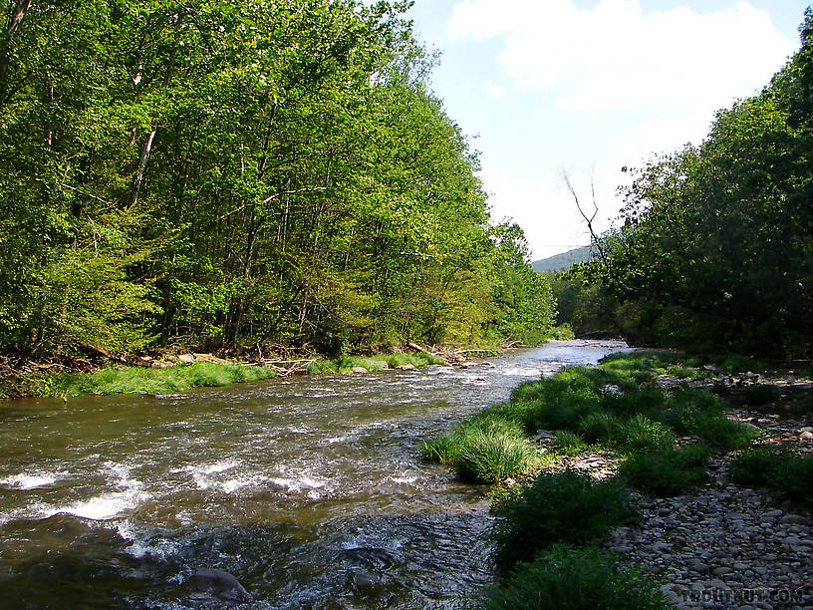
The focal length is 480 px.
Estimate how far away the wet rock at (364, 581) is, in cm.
466.0
